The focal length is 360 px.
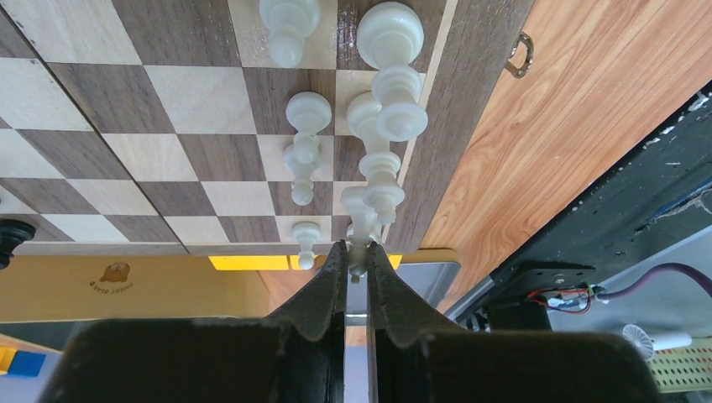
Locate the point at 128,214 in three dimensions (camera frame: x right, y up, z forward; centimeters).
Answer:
(-11.9, -0.5, 18.4)

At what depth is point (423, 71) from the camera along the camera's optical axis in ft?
0.389

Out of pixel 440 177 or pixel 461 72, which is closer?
pixel 461 72

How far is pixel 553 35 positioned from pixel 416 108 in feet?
0.300

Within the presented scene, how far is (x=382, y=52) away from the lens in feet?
0.331

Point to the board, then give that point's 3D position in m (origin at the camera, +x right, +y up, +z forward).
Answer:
(168,91), at (-0.065, 0.038, 0.120)

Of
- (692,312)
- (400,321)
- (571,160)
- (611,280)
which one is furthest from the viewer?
(692,312)

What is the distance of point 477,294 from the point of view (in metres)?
0.402

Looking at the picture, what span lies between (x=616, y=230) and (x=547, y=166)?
12.1 cm

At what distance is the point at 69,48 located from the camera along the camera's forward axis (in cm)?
10.5

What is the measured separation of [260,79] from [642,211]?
272 mm

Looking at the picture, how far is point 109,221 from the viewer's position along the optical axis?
18.9 cm

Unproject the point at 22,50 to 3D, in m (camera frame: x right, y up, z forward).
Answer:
(-0.099, 0.045, 0.105)

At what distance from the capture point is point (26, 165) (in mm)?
149

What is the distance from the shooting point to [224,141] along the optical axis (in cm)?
14.2

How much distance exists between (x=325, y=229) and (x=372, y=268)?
10.0 cm

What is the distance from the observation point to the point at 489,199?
0.235 metres

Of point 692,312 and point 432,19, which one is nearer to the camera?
point 432,19
